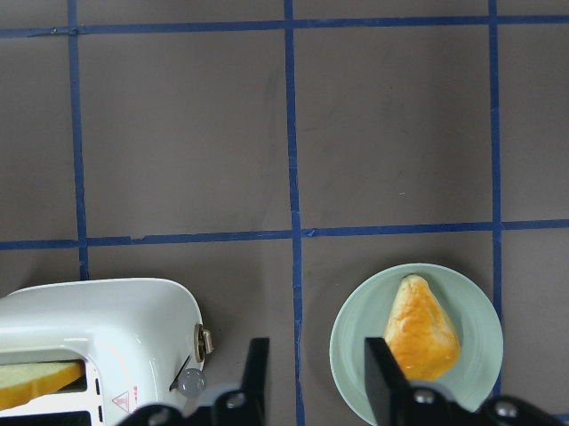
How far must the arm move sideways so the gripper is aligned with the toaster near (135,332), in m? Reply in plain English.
Relative to the jaws, the side-to-side position of the toaster near (135,332) is 0.133 meters to the left.
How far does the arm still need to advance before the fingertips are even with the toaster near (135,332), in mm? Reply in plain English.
The gripper's remaining advance to be level with the toaster near (135,332) is 165 millimeters.
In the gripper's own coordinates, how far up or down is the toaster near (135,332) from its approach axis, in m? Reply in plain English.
The up/down move of the end effector in its own frame that lines it up with the toaster near (135,332) is 0.052 meters down.
